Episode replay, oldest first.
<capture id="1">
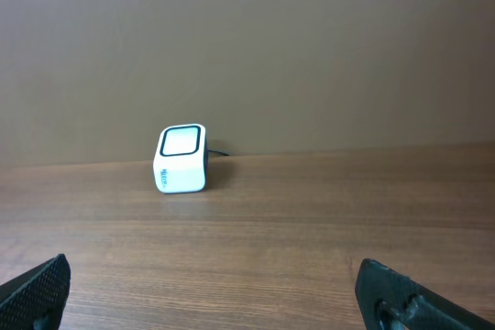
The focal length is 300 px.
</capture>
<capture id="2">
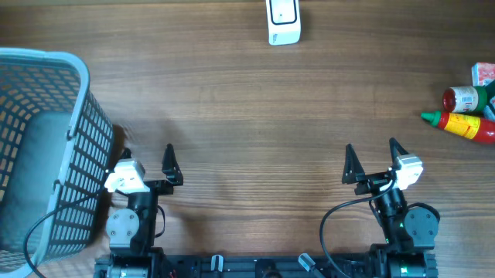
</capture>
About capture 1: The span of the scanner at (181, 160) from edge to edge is 9.4 centimetres.
